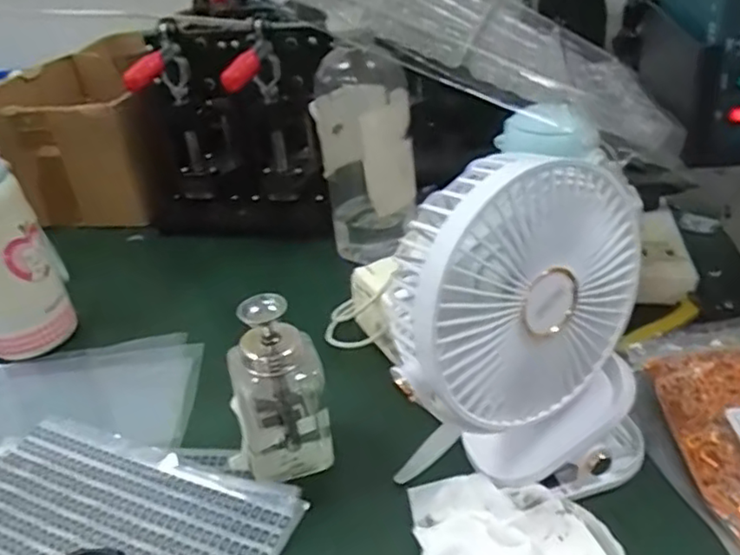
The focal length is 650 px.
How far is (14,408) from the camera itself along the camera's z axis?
0.499 m

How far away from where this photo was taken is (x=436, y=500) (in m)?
0.388

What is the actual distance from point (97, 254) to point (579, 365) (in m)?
0.574

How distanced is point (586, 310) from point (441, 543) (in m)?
0.152

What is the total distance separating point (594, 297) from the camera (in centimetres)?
36.2

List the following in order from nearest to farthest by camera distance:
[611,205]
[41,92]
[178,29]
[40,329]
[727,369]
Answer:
[611,205]
[727,369]
[40,329]
[178,29]
[41,92]

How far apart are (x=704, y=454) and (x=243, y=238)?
0.506 meters

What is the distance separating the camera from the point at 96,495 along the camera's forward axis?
0.415 m

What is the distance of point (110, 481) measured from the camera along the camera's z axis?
423 mm

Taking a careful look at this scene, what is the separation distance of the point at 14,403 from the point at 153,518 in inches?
7.41

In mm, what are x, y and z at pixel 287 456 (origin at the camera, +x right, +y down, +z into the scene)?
(-53, 114, 414)

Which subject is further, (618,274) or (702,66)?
(702,66)

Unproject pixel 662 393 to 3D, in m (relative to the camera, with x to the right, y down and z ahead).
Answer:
(0.199, 0.079, 0.442)

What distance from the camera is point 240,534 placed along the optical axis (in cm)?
37.8

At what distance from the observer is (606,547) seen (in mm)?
351

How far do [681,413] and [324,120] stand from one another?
15.25 inches

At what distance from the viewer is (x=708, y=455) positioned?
39.3cm

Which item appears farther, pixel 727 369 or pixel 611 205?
pixel 727 369

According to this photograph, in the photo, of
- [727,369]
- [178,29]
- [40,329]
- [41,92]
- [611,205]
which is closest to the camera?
[611,205]

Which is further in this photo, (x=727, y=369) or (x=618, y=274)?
(x=727, y=369)

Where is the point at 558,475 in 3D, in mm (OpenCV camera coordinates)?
(114, 121, 394)

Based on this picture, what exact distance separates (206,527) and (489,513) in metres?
0.168

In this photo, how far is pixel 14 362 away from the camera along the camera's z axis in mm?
558
